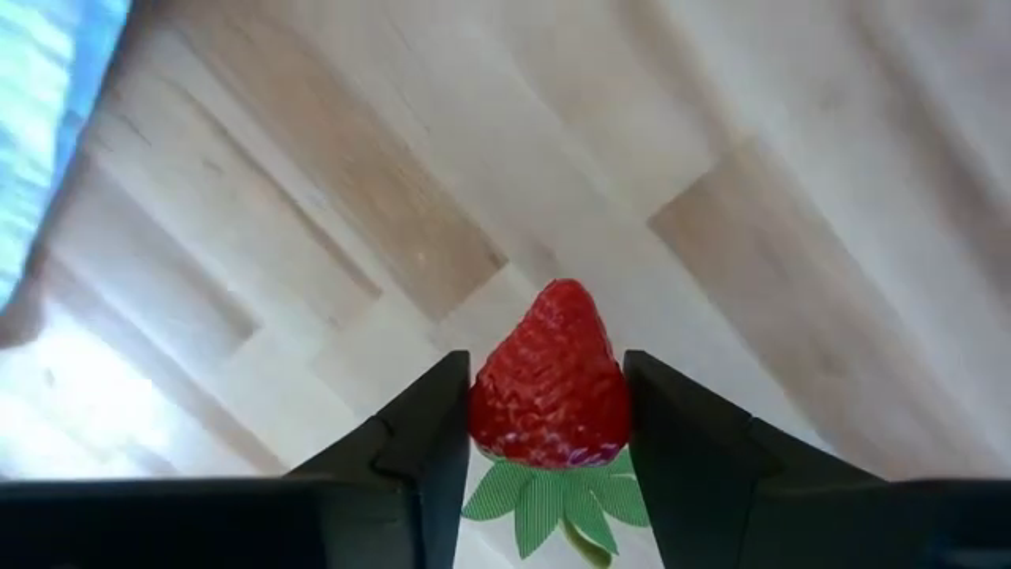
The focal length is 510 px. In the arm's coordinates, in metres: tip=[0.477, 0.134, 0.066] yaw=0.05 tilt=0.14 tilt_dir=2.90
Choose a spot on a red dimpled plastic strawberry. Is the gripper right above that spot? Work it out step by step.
Red dimpled plastic strawberry: pixel (550, 384)
Spot straight below the gripper: (557, 379)
Error right in the picture ≈ -0.001 m
Error up in the picture ≈ 0.009 m
Picture right, in the arm's axes = (cos(yaw), sin(yaw)) = (cos(0.05), sin(0.05)) = (0.999, 0.050)
Picture up, in the arm's axes = (-sin(yaw), cos(yaw)) = (-0.050, 0.999)
Move = error right * picture right + error up * picture up = -0.001 * (0.999, 0.050) + 0.009 * (-0.050, 0.999) = (-0.001, 0.009) m
Target = tip + move = (0.477, 0.134) + (-0.001, 0.009) = (0.476, 0.143) m
Distance to move = sqrt((-0.001)^2 + 0.009^2) = 0.009 m
Lined up (within 0.02 m)? 0.009 < 0.02, so yes
